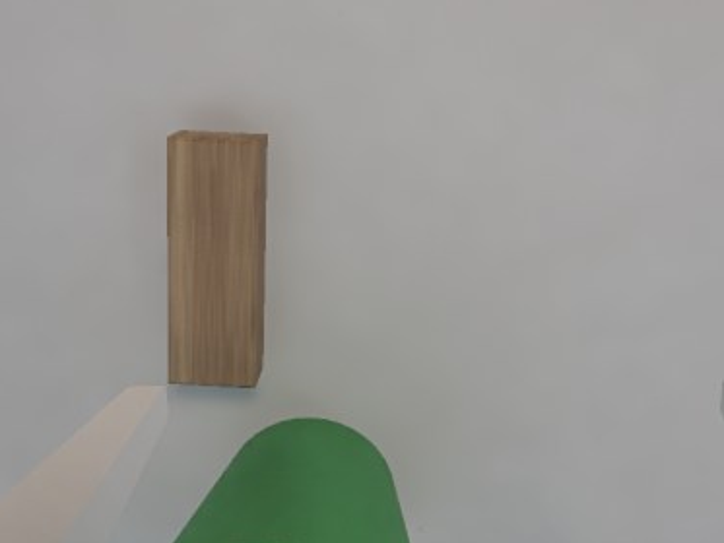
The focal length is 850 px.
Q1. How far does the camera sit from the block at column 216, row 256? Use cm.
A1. The range from the camera to the block at column 216, row 256 is 24.4 cm.

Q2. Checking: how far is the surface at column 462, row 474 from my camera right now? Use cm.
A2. Relative to the camera, the surface at column 462, row 474 sits at a depth of 27.9 cm.

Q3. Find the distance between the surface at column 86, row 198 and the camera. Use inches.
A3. The surface at column 86, row 198 lies at roughly 10.2 in from the camera.

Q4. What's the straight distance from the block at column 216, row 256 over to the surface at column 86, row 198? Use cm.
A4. Going straight from the block at column 216, row 256 to the surface at column 86, row 198 covers 4.8 cm.

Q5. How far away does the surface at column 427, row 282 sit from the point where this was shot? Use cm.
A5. Looking through the camera, the surface at column 427, row 282 is about 26.1 cm away.

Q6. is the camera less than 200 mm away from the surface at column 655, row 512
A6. no

